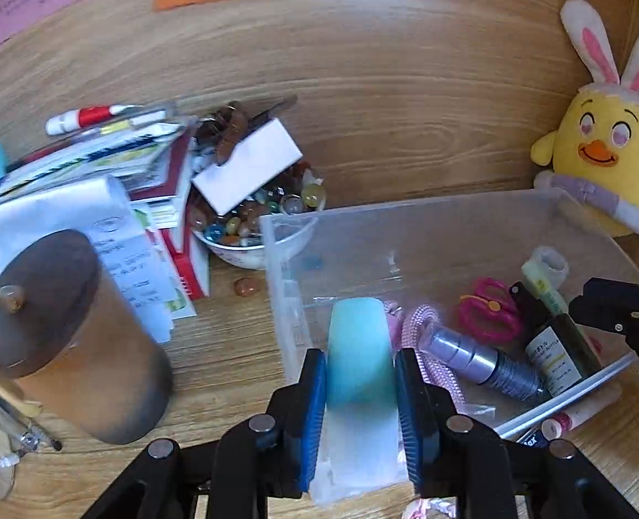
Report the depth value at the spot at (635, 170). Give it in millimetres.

Maybe 216 millimeters.

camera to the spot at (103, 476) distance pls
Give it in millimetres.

It's roughly 157 millimeters from the lens.

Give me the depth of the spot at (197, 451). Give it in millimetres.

Somewhere near 72 millimeters.

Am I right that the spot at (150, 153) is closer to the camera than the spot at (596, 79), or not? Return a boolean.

True

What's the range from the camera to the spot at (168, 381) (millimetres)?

That's 202 millimeters.

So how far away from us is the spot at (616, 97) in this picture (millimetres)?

The depth is 217 millimeters.

